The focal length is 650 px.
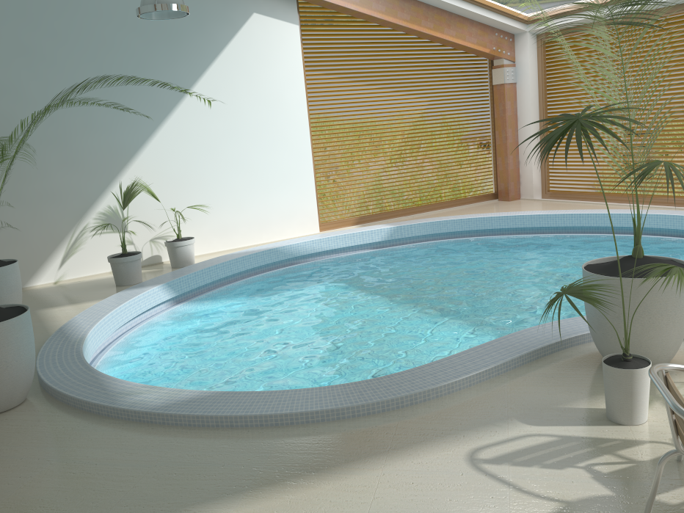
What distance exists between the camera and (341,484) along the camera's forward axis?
3.16 m

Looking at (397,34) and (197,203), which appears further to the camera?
(397,34)

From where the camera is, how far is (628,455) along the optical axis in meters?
3.17

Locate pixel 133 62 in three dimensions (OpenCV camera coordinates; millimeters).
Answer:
(-2821, -2618, 8840)

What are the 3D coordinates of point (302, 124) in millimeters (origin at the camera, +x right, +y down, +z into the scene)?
(-618, -2082, 10265)

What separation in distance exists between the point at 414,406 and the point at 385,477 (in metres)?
0.81

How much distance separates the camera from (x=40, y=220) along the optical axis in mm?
8481

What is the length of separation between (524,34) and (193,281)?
762 centimetres

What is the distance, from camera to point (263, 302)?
7.70 m

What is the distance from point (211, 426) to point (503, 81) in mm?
9832

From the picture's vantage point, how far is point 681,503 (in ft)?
9.05

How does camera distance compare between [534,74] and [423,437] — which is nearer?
[423,437]

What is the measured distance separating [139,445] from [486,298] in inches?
168

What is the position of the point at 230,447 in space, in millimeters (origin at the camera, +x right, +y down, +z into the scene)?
(-622, 1068, 3656)

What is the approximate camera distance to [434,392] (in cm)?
401

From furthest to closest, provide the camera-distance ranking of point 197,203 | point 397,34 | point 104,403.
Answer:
point 397,34, point 197,203, point 104,403

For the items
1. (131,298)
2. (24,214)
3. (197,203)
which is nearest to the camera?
(131,298)

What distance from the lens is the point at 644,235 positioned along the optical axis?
9.37m

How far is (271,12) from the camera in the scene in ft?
32.1

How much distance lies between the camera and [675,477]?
2.95 meters

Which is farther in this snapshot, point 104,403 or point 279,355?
point 279,355

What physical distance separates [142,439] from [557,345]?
2831 mm

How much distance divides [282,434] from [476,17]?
9.49 metres
